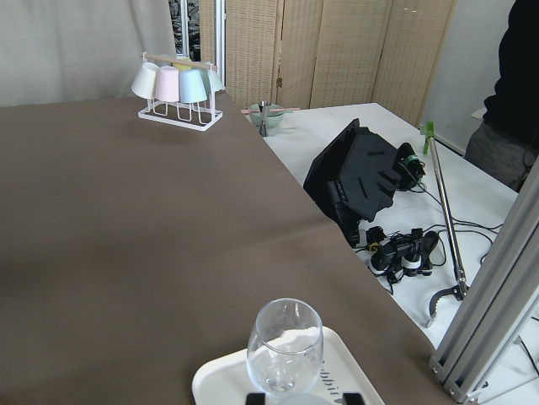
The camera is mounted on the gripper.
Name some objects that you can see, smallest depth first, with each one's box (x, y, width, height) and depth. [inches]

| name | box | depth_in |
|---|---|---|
| clear drinking glass | [247, 298, 76, 99] | 15.1 |
| white tray | [192, 327, 192, 78] | 20.6 |
| metal grabber tool | [422, 122, 46, 205] | 31.2 |
| pastel cup | [155, 66, 24, 36] | 42.6 |
| pastel cup | [179, 69, 28, 35] | 42.6 |
| pastel cup | [131, 62, 28, 38] | 43.6 |
| pastel cup | [198, 62, 27, 32] | 45.5 |
| metal jigger | [258, 101, 13, 36] | 52.3 |
| green bowl | [249, 104, 37, 25] | 54.7 |
| bamboo folding screen | [200, 0, 255, 125] | 74.3 |

